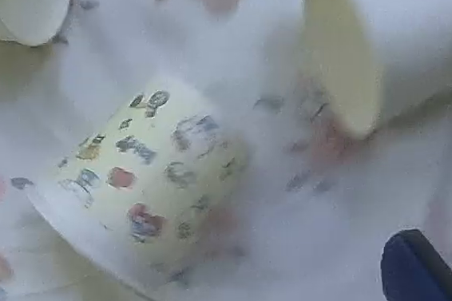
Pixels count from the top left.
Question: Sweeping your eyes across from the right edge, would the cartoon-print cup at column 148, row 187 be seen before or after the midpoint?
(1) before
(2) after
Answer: 2

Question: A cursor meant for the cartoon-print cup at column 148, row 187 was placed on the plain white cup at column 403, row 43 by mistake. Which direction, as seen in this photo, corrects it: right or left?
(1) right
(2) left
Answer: 2

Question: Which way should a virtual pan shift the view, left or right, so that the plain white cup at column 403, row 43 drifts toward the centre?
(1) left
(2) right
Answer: 2

